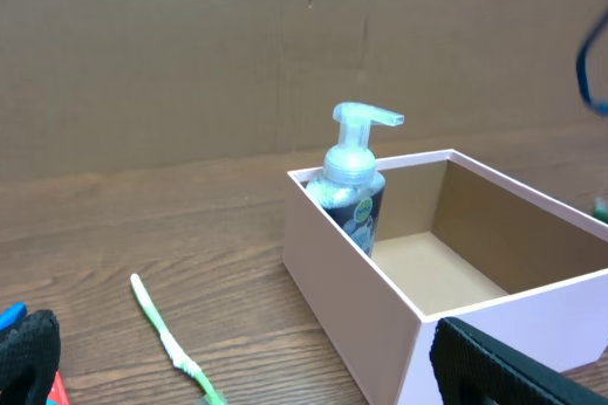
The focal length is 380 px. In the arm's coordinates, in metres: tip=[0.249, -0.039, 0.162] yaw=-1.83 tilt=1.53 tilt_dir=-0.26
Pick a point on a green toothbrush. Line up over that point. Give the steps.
Green toothbrush: pixel (183, 363)
Spot straight below the gripper: below the image
Offset right in the image ≈ -0.047 m
Offset up in the image ≈ 0.117 m
Image right, in the arm's axes = (cos(yaw), sin(yaw)) = (cos(-1.83), sin(-1.83)) = (-0.256, -0.967)
Image up, in the arm's axes = (-sin(yaw), cos(yaw)) = (0.967, -0.256)
Move = offset right × image right + offset up × image up = -0.047 × (-0.256, -0.967) + 0.117 × (0.967, -0.256) = (0.125, 0.015) m
New position = tip + move = (0.249, -0.039) + (0.125, 0.015) = (0.374, -0.024) m
Distance to move = √(0.125² + 0.015²) = 0.126 m
Lined up before the move (within 0.02 m)? 0.126 ≥ 0.02, so no
